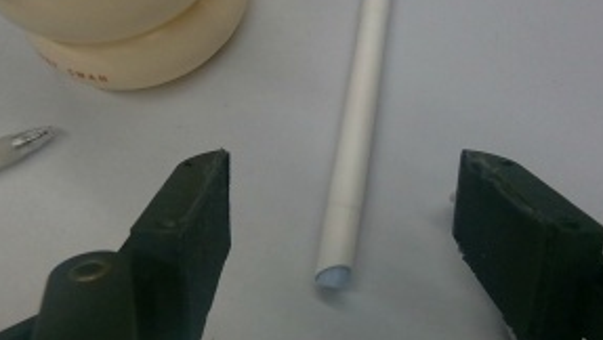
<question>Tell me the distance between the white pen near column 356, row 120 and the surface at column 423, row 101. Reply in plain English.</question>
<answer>Straight-line distance, the white pen near column 356, row 120 to the surface at column 423, row 101: 3.2 cm.</answer>
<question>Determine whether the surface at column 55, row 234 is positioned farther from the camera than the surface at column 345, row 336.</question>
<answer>yes</answer>
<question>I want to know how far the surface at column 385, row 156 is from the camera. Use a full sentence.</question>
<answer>Along the camera's viewing axis, the surface at column 385, row 156 is 17.8 cm out.</answer>
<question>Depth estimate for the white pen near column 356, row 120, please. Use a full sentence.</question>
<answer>Measured from the camera, the white pen near column 356, row 120 is 17.5 cm away.</answer>
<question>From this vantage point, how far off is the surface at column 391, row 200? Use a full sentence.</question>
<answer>In this image, the depth of the surface at column 391, row 200 is roughly 17.1 cm.</answer>
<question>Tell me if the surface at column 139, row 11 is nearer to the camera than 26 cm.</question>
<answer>yes</answer>
